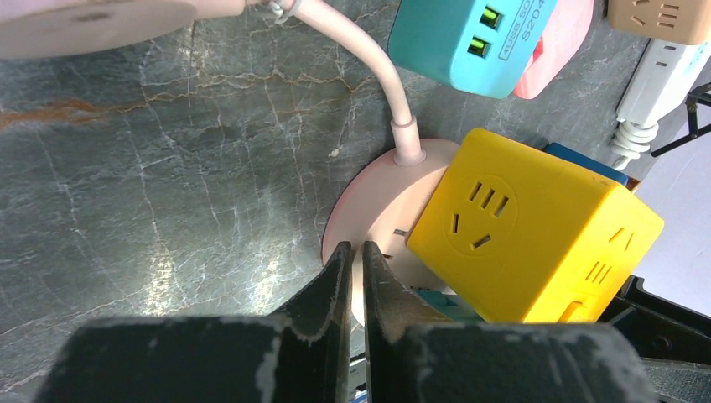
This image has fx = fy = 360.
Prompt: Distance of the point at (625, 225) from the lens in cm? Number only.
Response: 11.9

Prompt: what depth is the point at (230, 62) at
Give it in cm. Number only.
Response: 10.4

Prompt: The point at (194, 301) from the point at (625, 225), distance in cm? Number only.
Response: 16.0

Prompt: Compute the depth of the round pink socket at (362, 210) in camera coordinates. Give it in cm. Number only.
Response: 15.0

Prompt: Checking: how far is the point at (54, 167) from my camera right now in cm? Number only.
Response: 9.1

